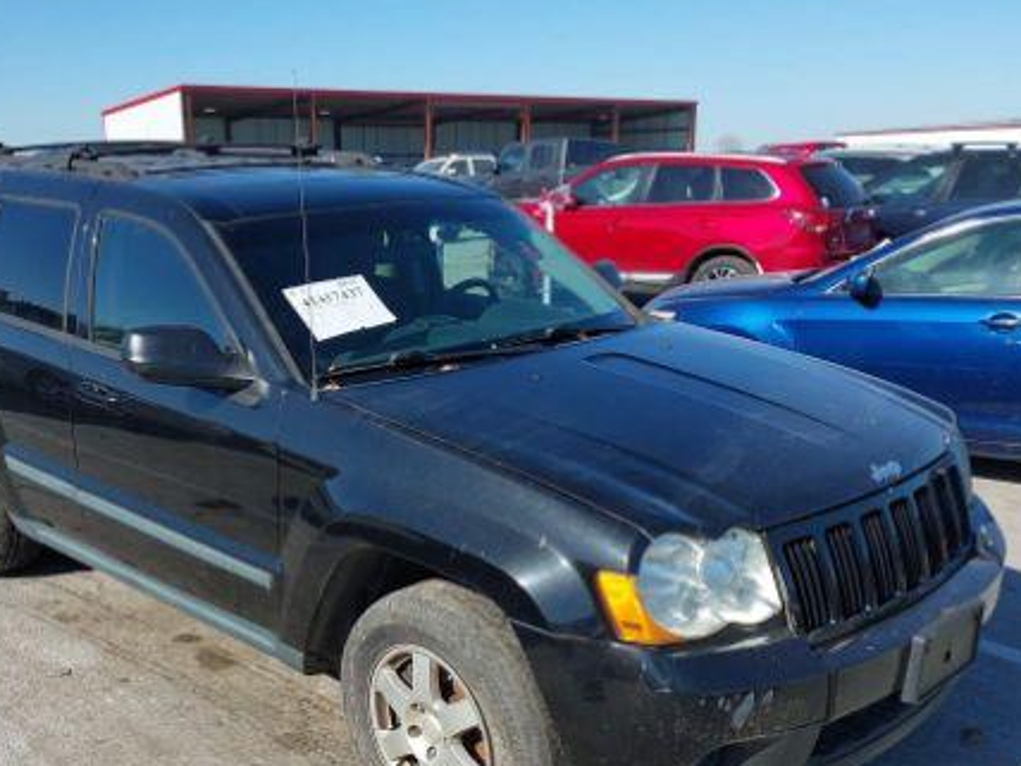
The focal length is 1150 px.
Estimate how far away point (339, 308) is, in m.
3.55
